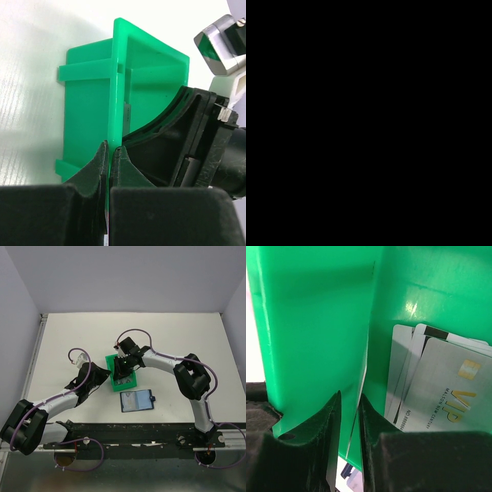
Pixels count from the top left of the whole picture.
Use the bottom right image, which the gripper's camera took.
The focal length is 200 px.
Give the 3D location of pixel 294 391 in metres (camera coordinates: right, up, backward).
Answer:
(-0.039, -0.012, -0.103)

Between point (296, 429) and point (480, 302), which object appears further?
point (480, 302)

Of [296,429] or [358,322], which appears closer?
[296,429]

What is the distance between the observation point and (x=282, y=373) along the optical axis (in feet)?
0.30

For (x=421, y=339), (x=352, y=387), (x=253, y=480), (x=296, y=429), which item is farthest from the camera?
(x=352, y=387)

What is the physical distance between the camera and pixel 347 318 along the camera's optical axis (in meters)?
0.11

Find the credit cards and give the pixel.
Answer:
[448, 384]

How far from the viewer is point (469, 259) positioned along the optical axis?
9.4cm

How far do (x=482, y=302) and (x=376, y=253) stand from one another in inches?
2.31

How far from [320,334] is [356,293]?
0.03m

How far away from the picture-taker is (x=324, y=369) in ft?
0.38

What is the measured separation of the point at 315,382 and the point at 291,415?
0.02m

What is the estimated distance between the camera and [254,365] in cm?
26.6

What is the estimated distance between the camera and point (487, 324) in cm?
10.2

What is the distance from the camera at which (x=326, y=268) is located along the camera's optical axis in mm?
84

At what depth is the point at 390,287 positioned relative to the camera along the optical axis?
4.60 inches

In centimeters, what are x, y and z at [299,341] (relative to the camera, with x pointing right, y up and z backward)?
(-3.2, 1.3, -9.0)

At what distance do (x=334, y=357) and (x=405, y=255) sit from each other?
0.07 metres
